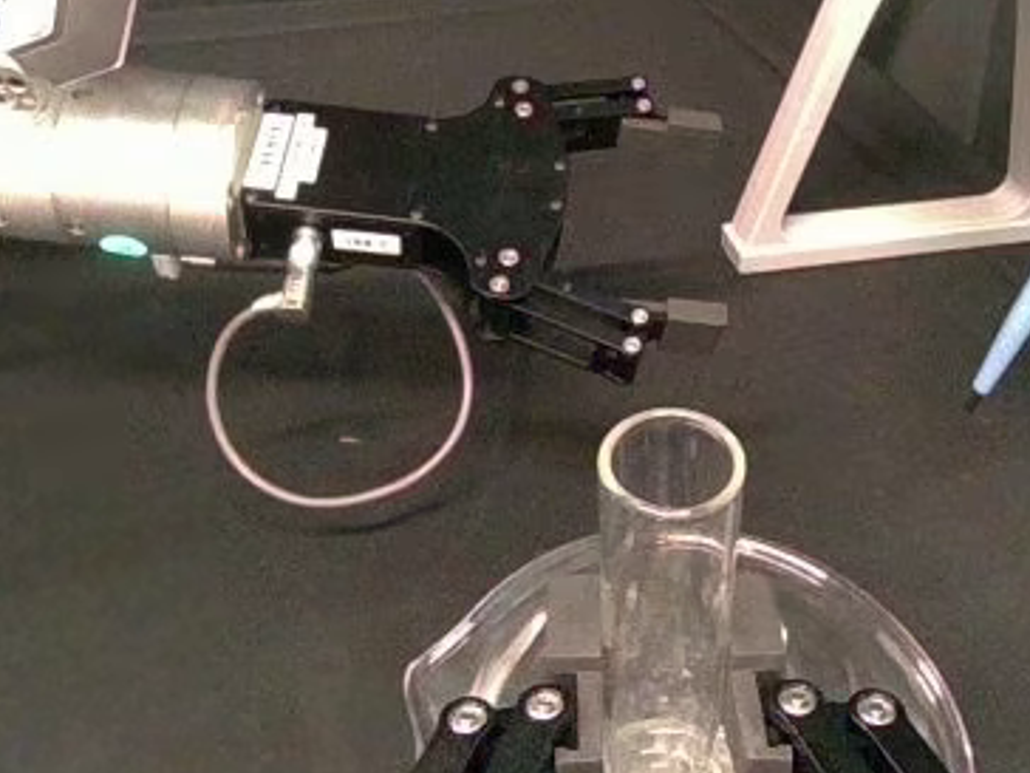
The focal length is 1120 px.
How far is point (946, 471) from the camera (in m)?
0.423
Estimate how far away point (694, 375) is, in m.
0.456
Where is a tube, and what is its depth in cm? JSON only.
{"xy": [669, 465], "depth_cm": 13.9}
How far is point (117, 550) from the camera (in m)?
0.365
